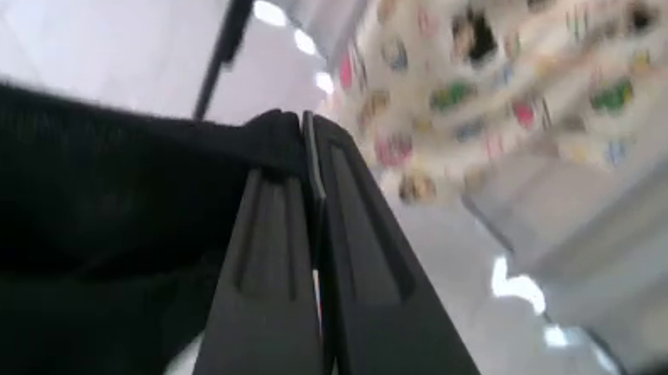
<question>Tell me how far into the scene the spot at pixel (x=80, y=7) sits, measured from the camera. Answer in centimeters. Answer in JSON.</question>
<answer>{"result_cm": 150.5}</answer>
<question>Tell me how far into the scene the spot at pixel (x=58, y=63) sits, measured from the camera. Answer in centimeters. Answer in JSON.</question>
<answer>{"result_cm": 136.9}</answer>
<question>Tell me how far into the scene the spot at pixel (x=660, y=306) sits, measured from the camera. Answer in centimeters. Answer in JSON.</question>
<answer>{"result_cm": 130.3}</answer>
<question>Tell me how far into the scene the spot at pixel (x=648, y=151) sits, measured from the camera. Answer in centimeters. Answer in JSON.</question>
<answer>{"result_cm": 119.2}</answer>
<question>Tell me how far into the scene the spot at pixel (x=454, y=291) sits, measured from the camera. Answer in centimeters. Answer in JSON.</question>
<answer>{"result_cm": 140.3}</answer>
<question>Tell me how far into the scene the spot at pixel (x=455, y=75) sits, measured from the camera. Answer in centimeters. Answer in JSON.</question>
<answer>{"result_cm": 57.7}</answer>
